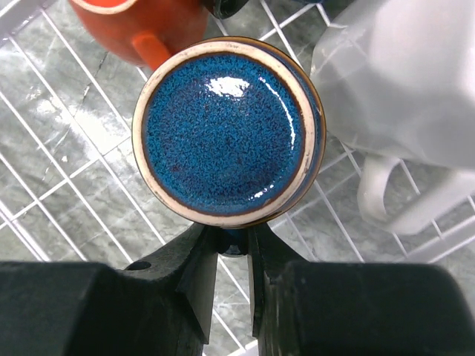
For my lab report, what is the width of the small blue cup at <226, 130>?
About 6.0 cm.
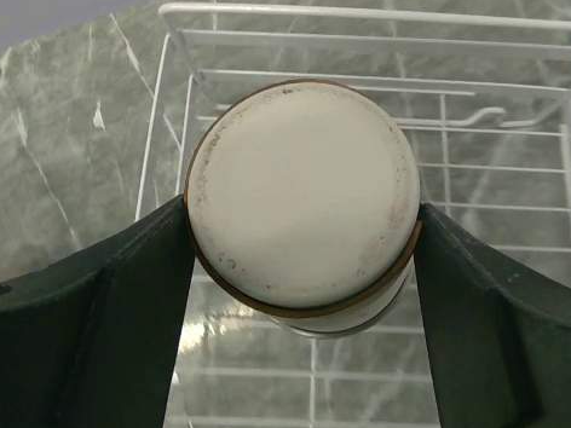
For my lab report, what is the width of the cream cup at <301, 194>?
About 6.8 cm.
